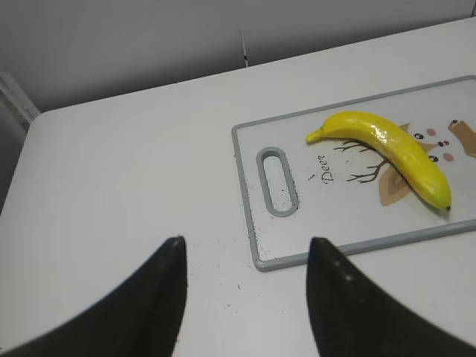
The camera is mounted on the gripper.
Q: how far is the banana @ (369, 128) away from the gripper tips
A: 383 mm
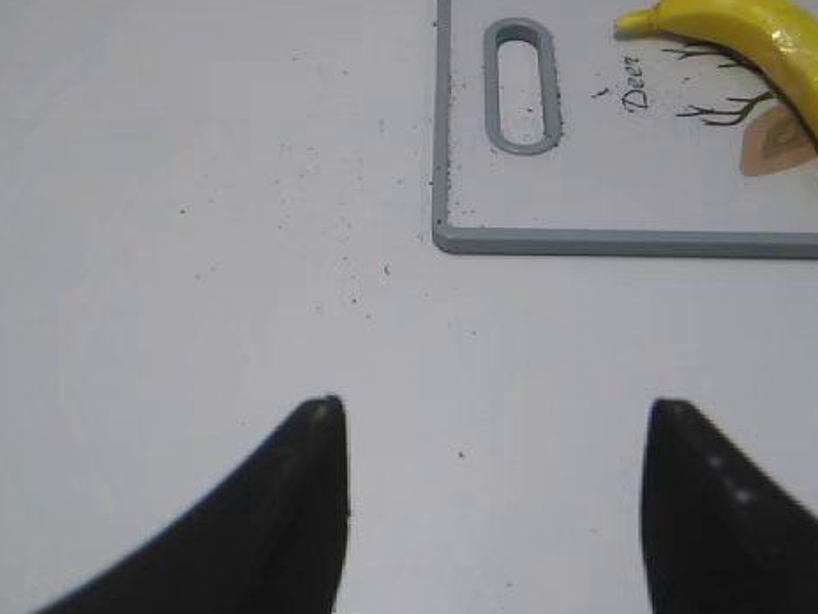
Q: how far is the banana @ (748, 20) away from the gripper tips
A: 416 mm
